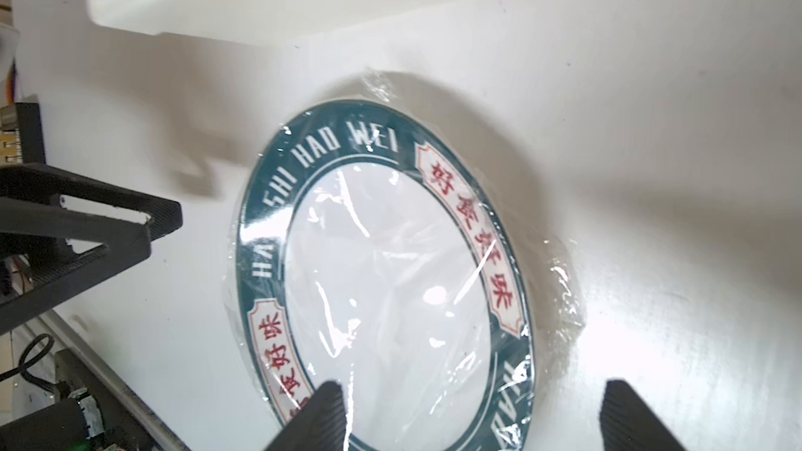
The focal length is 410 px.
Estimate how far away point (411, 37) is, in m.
0.161
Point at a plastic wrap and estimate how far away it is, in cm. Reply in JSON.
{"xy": [380, 297], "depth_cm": 18.4}
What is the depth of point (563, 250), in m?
0.142
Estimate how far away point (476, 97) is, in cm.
15.0
